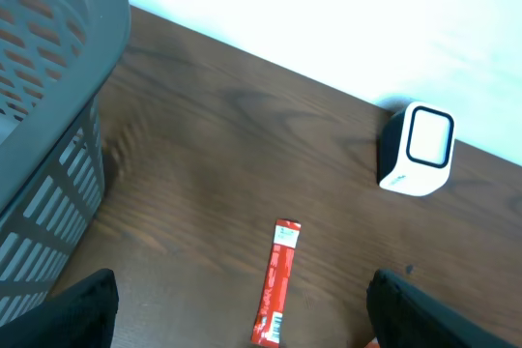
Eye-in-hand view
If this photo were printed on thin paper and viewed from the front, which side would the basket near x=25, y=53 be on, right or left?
left
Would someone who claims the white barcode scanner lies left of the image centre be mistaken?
yes
